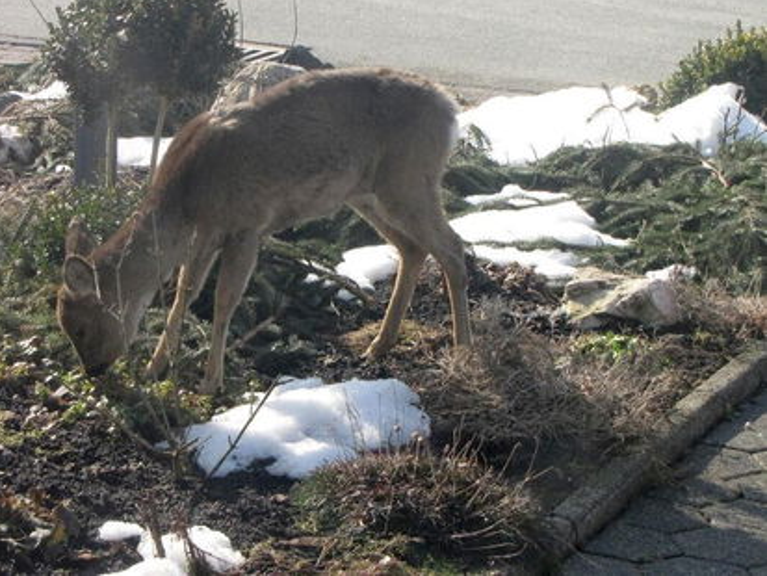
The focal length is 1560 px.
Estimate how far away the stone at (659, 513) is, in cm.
680.9
